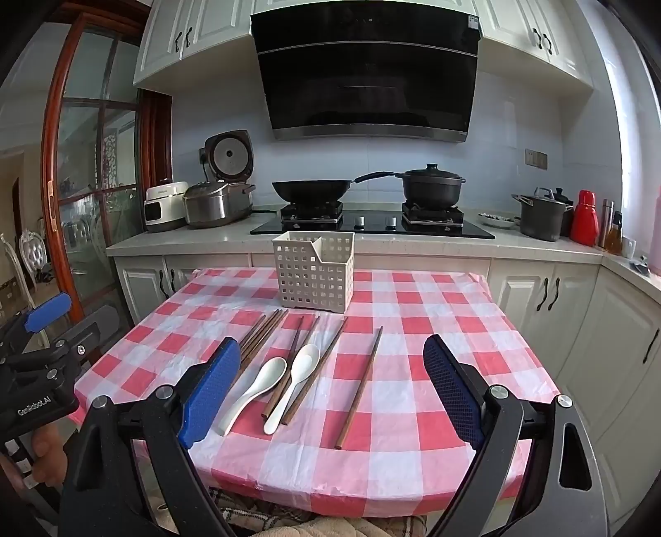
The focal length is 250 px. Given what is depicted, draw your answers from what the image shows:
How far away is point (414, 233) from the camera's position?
0.75m

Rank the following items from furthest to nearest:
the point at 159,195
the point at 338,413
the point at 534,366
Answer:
1. the point at 159,195
2. the point at 534,366
3. the point at 338,413

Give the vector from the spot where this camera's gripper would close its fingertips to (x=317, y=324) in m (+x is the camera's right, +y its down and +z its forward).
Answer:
(-0.029, 0.060, 0.349)

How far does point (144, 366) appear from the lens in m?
0.34

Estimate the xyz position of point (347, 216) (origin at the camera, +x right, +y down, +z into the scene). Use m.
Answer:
(0.062, -0.228, 1.013)

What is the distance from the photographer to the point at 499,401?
60mm

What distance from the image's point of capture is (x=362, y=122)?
3.218 feet

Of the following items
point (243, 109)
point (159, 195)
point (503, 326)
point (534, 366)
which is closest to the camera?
point (534, 366)

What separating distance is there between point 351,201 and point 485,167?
2.444 ft

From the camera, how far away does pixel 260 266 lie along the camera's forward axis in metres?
0.77

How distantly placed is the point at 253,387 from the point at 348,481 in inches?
7.01

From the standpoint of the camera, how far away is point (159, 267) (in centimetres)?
83.6

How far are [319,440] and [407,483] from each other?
0.367ft

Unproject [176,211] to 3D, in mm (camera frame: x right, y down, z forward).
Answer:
(-734, -292, 1018)

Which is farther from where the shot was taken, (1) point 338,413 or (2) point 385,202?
(2) point 385,202

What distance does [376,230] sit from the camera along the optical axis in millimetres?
751

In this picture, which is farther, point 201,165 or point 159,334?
point 201,165

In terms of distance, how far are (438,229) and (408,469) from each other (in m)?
0.74

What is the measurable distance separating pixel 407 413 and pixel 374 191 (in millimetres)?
1103

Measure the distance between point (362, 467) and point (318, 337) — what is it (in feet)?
0.82

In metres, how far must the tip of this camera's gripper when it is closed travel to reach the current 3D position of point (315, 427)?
0.20

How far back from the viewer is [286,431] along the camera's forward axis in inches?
10.12

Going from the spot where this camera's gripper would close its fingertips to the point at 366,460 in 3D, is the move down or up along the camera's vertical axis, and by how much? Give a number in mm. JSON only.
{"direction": "down", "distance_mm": 165}

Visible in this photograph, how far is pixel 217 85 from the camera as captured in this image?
41.24 inches

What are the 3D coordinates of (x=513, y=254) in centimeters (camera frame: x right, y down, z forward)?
(55.3, -5.8, 63.4)

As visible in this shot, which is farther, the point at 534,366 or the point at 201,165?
the point at 201,165

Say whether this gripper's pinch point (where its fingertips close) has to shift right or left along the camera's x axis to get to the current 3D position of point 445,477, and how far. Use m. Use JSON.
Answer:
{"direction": "right", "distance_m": 0.117}
